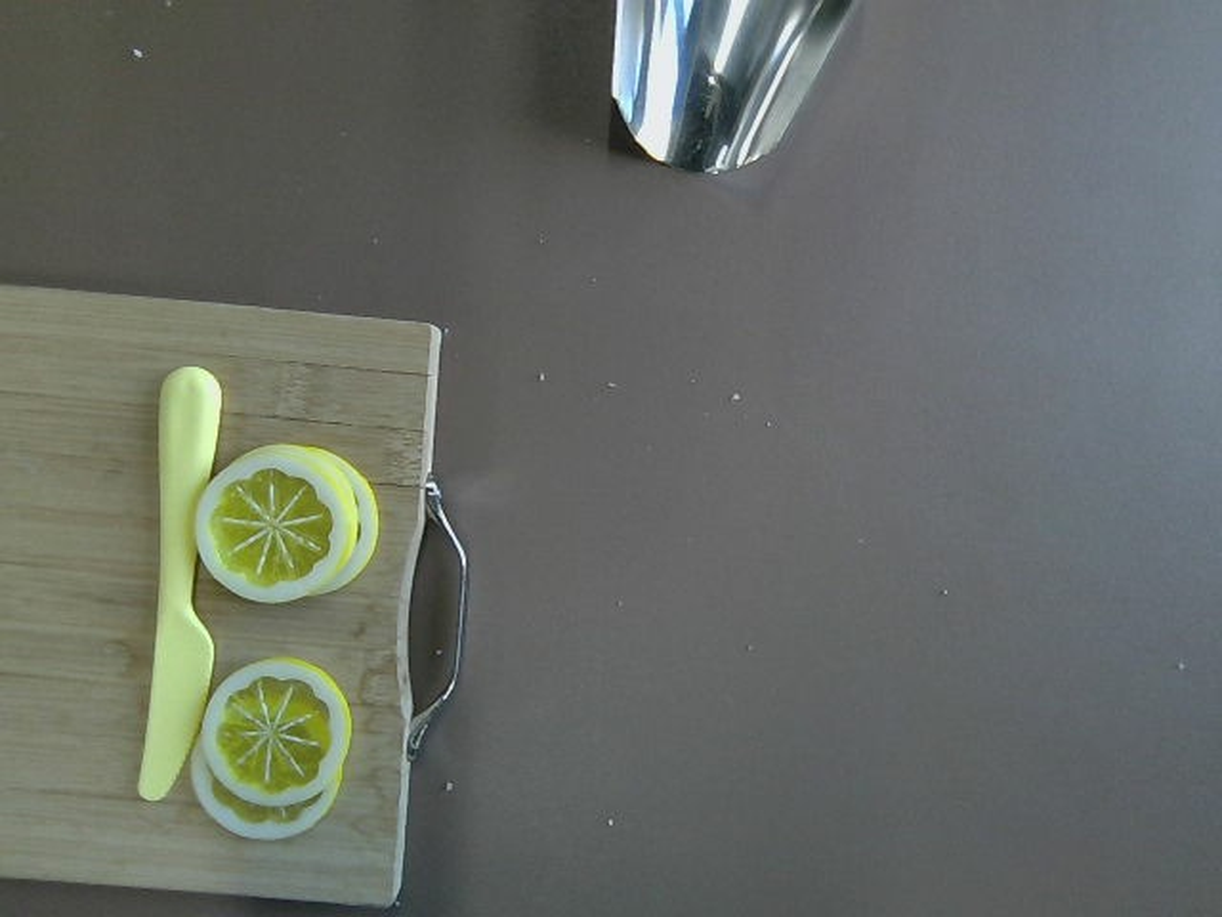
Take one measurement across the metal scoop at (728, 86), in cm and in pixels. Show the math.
Actual size: about 7.7 cm
Edge pixels: (611, 86), (810, 86)
Apparent size = 810 - 611 = 199 px
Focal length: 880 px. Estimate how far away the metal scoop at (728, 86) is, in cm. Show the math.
Distance = focal length * actual size / apparent size = 880 * 7.7 / 199 = 34.1 cm
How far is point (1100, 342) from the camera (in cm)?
37.0
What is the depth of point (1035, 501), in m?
0.374
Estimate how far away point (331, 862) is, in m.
0.361
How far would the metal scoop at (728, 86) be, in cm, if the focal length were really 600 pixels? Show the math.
Distance = focal length * actual size / apparent size = 600 * 7.7 / 199 = 23.2 cm
